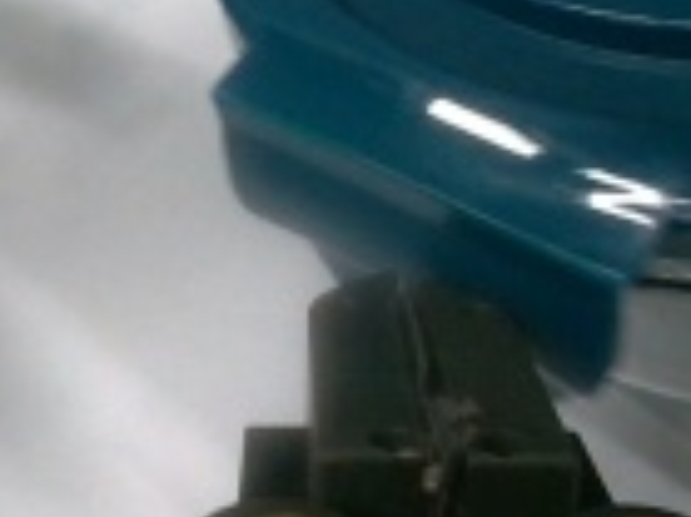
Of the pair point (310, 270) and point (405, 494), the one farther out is point (310, 270).
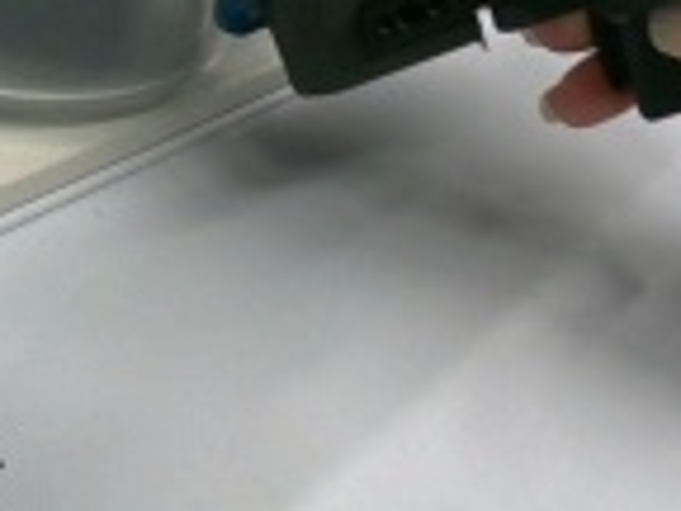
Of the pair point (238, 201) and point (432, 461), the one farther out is point (238, 201).
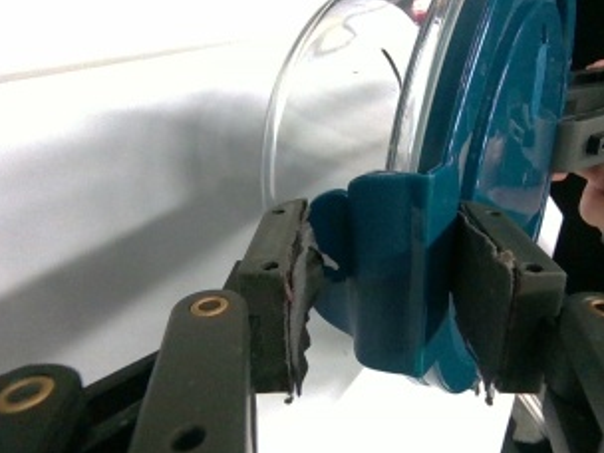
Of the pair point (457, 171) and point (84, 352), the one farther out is point (84, 352).
